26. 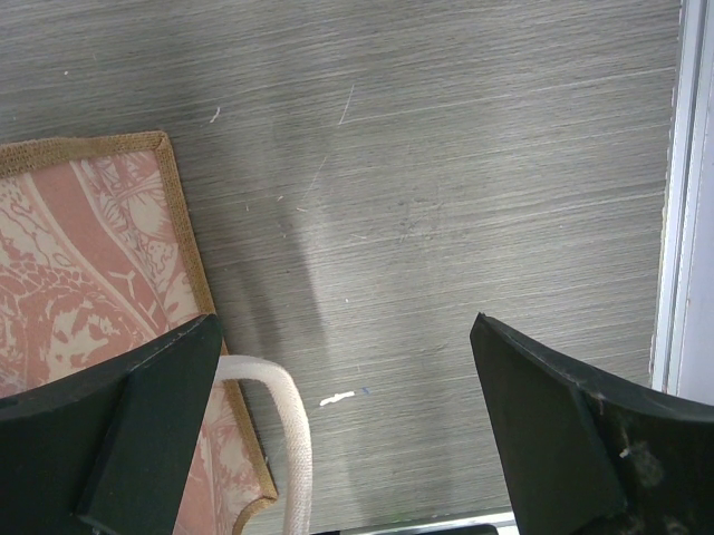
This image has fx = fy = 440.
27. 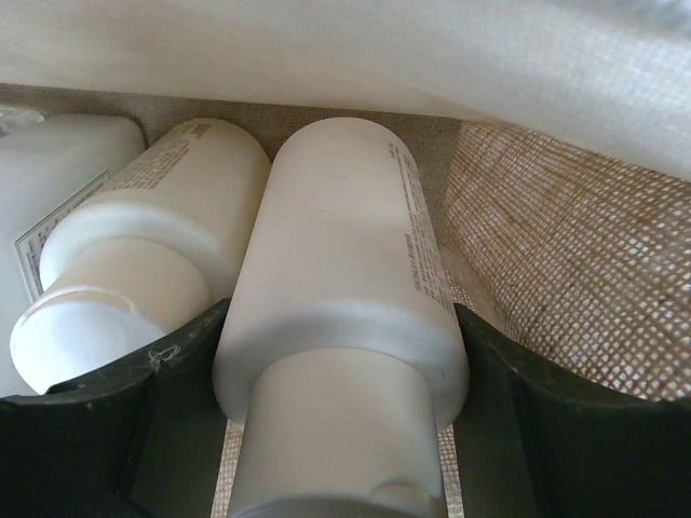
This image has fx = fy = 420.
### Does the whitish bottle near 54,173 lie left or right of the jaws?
left

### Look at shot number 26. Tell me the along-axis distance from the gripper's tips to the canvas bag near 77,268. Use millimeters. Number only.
36

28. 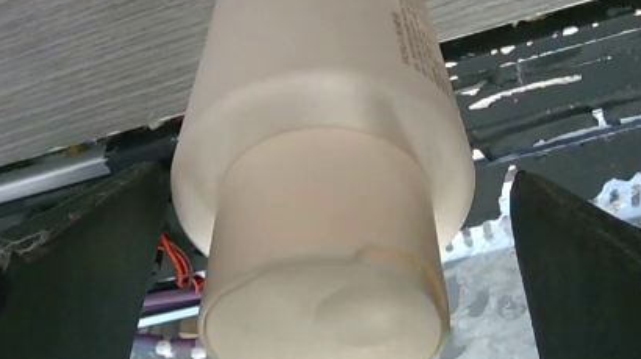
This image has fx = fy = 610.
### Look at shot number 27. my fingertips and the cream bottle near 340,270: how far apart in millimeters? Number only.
49

